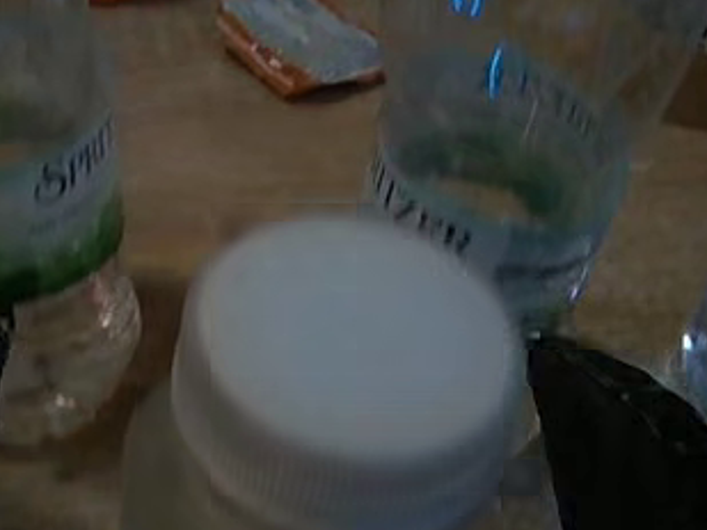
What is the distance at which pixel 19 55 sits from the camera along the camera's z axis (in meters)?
0.186

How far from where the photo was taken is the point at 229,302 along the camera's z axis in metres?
0.102

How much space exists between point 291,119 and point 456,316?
307mm

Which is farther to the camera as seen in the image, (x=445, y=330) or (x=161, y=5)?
(x=161, y=5)

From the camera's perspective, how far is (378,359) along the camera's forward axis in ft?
0.324

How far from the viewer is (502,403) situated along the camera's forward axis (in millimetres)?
100

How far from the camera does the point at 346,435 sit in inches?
3.64

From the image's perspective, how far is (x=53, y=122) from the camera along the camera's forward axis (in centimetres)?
20.2

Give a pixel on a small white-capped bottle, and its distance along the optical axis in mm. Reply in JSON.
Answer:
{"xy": [344, 373], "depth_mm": 97}

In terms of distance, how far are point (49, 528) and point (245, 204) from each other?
0.148 m

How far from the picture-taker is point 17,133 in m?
0.197

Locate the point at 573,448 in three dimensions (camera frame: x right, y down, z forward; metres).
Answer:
(0.022, 0.019, 0.102)

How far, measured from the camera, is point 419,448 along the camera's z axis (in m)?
0.095

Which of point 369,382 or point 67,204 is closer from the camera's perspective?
point 369,382

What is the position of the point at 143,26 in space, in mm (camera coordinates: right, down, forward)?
(-106, -120, 454)

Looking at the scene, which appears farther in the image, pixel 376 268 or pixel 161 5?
pixel 161 5

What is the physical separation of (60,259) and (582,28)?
5.27 inches
